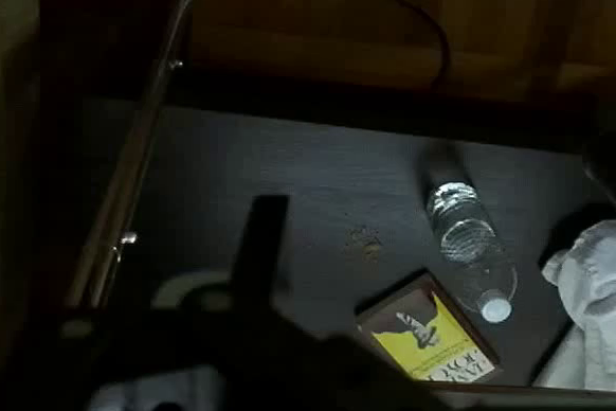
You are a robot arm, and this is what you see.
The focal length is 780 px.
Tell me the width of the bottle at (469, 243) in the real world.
2.3 in
